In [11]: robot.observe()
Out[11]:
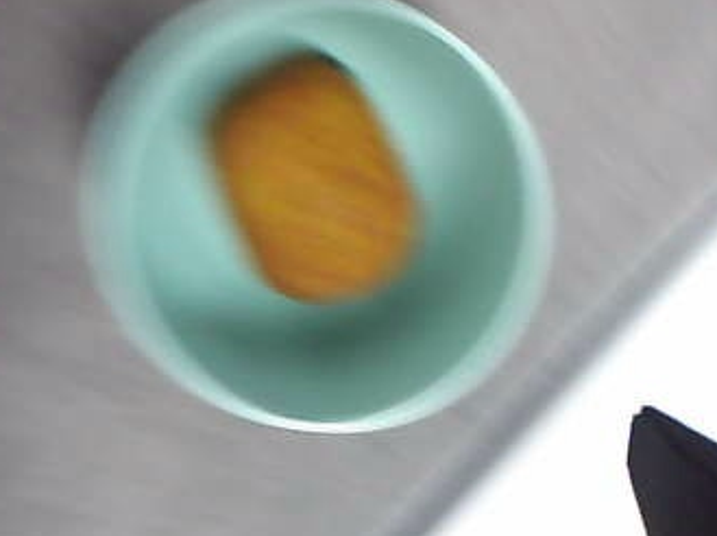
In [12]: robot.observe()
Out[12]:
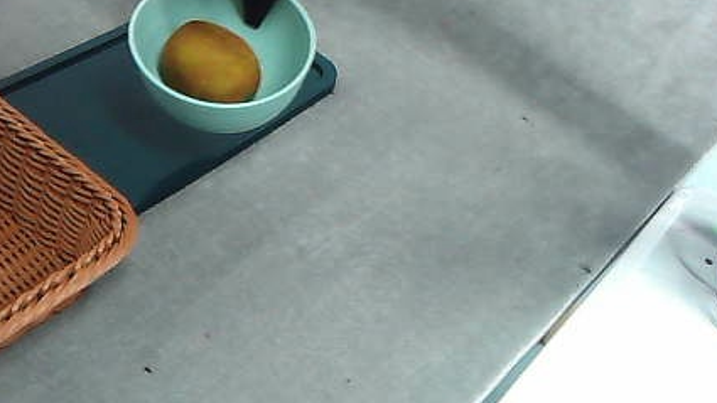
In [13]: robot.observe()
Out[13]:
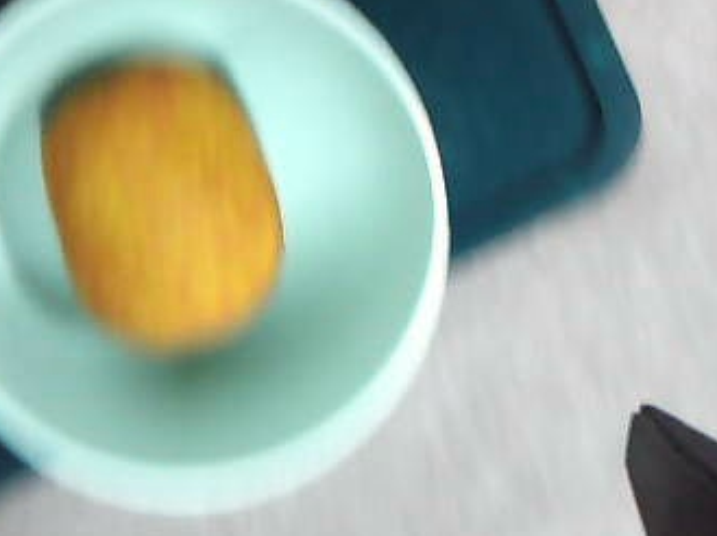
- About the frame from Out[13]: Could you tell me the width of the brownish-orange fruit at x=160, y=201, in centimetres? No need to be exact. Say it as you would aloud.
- Six centimetres
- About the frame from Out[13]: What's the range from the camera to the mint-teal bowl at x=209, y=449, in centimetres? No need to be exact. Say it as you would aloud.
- Twenty-four centimetres
